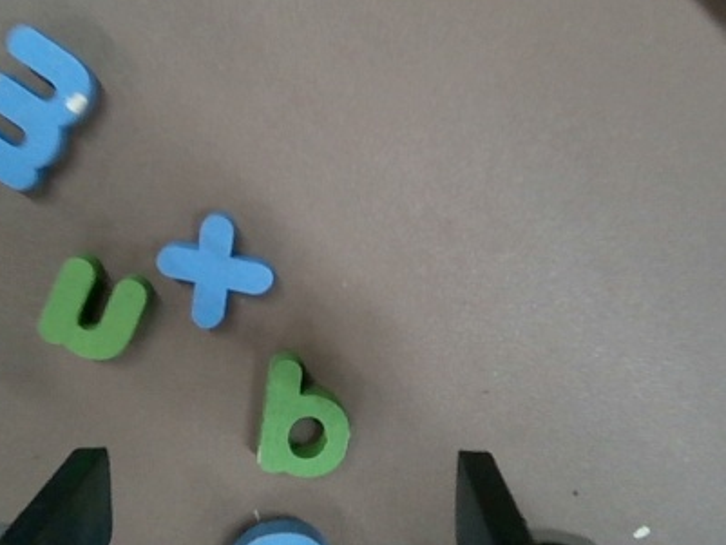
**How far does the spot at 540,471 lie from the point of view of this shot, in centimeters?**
Maybe 20.8 cm.

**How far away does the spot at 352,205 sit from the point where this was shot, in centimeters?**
That's 18.6 cm.

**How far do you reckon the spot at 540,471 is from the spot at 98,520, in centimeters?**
~12.2 cm

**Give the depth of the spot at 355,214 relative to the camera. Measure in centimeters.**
Approximately 18.7 cm.

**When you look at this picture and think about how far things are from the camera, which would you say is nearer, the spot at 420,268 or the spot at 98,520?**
Closer: the spot at 98,520

